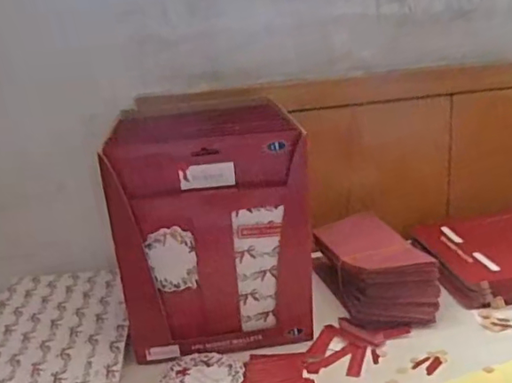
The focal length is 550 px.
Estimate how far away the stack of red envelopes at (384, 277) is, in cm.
70.3
